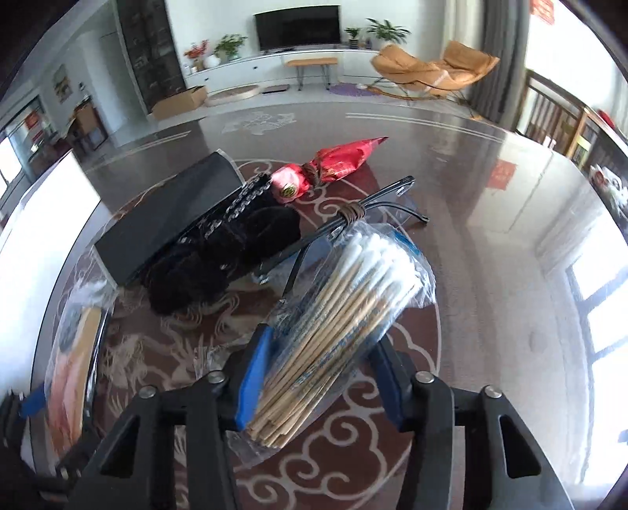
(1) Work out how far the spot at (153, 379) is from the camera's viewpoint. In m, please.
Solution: 0.120 m
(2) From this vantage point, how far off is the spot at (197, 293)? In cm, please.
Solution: 12.1 cm
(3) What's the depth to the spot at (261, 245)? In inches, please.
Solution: 5.5 in
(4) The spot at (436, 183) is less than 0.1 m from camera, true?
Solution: no
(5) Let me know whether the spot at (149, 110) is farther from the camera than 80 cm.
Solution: yes
